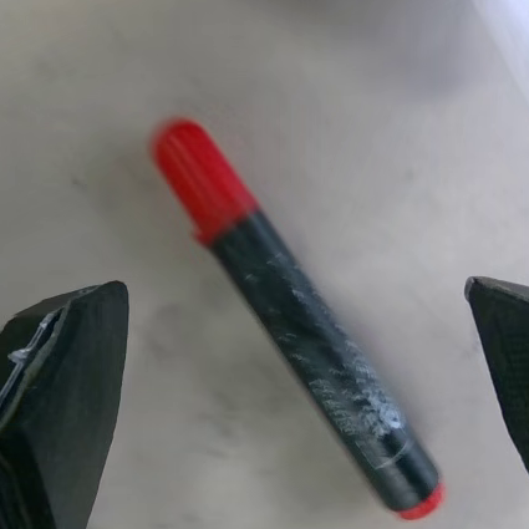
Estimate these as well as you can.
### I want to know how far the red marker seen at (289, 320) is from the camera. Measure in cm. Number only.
11.9

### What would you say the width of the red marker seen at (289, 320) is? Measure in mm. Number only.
16

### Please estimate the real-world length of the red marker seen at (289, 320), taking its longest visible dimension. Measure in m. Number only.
0.118

